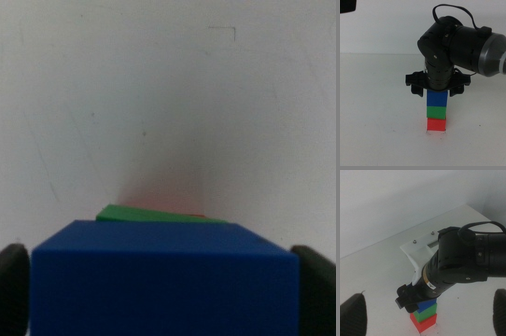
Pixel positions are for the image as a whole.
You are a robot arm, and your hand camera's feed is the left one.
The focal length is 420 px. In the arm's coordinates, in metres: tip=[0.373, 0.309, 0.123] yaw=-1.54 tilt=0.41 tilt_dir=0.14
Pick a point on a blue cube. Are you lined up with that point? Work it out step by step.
Blue cube: pixel (163, 280)
Going straight down, the gripper lands at: (154, 279)
Error right in the picture ≈ 0.002 m
Error up in the picture ≈ 0.003 m
Picture right, in the arm's axes = (cos(yaw), sin(yaw)) = (cos(-1.54), sin(-1.54)) = (0.031, -1.000)
Picture up, in the arm's axes = (-sin(yaw), cos(yaw)) = (1.000, 0.031)
Move = error right × picture right + error up × picture up = 0.002 × (0.031, -1.000) + 0.003 × (1.000, 0.031) = (0.003, -0.002) m
Target = tip + move = (0.373, 0.309) + (0.003, -0.002) = (0.376, 0.307) m
Distance to move = √(0.003² + (-0.002)²) = 0.004 m
Lined up (within 0.02 m)? 0.004 < 0.02, so yes
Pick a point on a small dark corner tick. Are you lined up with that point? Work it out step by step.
Small dark corner tick: pixel (234, 28)
Going straight down, the gripper lands at: (154, 279)
Error right in the picture ≈ 0.046 m
Error up in the picture ≈ 0.117 m
Picture right, in the arm's axes = (cos(yaw), sin(yaw)) = (cos(-1.54), sin(-1.54)) = (0.031, -1.000)
Picture up, in the arm's axes = (-sin(yaw), cos(yaw)) = (1.000, 0.031)
Move = error right × picture right + error up × picture up = 0.046 × (0.031, -1.000) + 0.117 × (1.000, 0.031) = (0.118, -0.042) m
Target = tip + move = (0.373, 0.309) + (0.118, -0.042) = (0.491, 0.267) m
Distance to move = √(0.118² + (-0.042)²) = 0.125 m
Lined up (within 0.02 m)? 0.125 ≥ 0.02, so no
